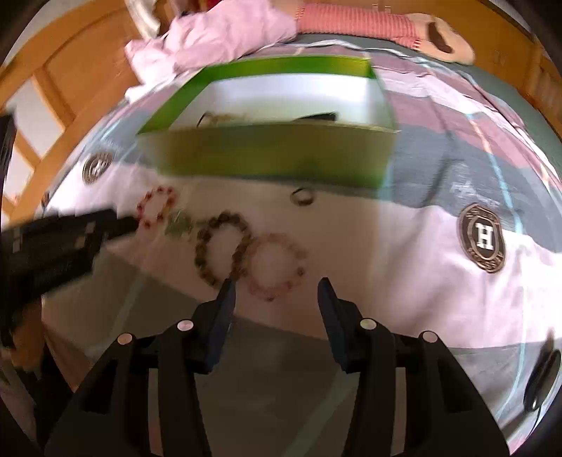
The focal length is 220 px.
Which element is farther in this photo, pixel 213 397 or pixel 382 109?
pixel 382 109

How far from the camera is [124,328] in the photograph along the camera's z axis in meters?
0.161

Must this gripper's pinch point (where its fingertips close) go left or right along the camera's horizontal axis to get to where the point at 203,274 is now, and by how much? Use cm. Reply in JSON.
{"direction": "left", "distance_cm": 6.6}

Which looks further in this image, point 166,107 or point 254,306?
point 166,107

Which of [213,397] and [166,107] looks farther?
[166,107]

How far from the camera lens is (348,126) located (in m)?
0.146

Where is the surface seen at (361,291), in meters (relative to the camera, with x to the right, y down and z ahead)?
(0.065, 0.049, 0.155)

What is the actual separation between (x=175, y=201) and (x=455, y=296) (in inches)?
11.91

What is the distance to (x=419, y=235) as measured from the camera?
16.7cm

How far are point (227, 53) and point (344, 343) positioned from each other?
69.9cm

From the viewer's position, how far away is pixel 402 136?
0.233m

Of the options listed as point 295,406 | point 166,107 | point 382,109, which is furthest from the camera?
point 166,107

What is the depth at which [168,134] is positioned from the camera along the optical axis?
0.611 ft

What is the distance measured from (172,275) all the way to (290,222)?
0.122m

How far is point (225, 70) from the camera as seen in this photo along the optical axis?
0.947ft

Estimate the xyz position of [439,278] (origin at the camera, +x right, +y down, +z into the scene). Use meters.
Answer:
(0.140, 0.043, 0.145)

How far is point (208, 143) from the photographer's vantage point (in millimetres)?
193

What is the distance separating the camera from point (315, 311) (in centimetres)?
15.3

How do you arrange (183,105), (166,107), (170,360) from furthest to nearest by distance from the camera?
1. (183,105)
2. (166,107)
3. (170,360)

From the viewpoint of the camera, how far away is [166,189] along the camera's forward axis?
24.2 centimetres

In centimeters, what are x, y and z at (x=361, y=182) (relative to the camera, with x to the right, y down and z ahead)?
(8.2, -4.5, 19.7)

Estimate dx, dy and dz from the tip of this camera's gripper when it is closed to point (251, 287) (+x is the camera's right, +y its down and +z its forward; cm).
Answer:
(-2.2, 1.1, 4.0)

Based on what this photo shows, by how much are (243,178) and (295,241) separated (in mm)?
96

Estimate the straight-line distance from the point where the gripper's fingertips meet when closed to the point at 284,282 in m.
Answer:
0.040

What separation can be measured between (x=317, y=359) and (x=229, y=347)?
0.221 ft

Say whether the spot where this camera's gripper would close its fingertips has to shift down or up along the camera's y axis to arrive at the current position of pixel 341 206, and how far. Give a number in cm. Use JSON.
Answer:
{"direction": "up", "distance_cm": 5.8}

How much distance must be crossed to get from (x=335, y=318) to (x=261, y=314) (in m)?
0.088
